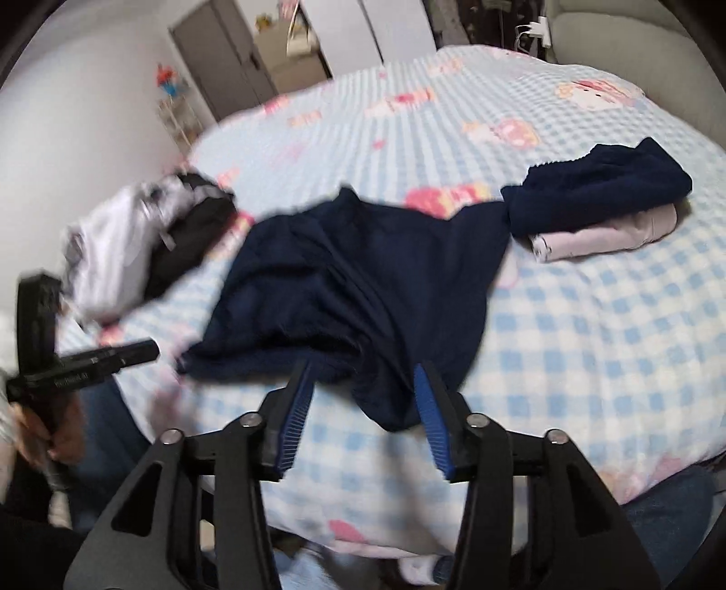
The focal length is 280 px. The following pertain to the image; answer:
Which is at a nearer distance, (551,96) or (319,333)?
(319,333)

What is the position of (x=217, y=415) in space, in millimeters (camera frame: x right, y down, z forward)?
(-135, 112, 217)

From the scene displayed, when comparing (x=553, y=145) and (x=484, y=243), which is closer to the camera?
(x=484, y=243)

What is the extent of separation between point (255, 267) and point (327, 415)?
18.5 centimetres

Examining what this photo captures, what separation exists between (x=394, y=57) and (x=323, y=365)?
85.91 inches

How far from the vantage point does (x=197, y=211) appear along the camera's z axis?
410 millimetres

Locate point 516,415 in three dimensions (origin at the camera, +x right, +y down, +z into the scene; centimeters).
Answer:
(9.4, 7.3, 13.8)

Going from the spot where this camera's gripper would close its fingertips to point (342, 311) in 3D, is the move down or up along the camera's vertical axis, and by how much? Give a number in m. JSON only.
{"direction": "up", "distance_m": 0.024}

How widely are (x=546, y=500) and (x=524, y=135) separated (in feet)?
1.73

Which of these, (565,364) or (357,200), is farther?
(357,200)

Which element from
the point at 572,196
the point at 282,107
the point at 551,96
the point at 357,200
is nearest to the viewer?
the point at 572,196

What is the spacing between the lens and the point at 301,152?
1.904 ft

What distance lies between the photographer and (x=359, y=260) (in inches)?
10.15

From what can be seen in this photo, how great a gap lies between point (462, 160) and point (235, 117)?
1.28 metres

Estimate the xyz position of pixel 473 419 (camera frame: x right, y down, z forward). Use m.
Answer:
(0.034, 0.037, 0.073)

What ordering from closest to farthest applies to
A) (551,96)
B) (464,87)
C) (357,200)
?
(357,200) → (551,96) → (464,87)

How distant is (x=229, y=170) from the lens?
27.61 inches

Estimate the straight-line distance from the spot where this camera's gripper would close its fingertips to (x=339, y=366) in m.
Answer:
0.07

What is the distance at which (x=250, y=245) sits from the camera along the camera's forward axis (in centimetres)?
33.5

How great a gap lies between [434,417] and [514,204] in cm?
22.7

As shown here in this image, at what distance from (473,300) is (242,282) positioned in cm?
24.2

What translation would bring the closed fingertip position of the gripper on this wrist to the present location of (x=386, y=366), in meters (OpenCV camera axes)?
(0.016, 0.012, 0.054)

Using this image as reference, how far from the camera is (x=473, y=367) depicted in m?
0.17

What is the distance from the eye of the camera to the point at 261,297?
278 mm

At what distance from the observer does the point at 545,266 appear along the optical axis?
191 mm

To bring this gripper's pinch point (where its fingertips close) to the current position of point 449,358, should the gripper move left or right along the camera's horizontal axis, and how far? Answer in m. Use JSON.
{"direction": "right", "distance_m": 0.057}

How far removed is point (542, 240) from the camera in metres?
0.20
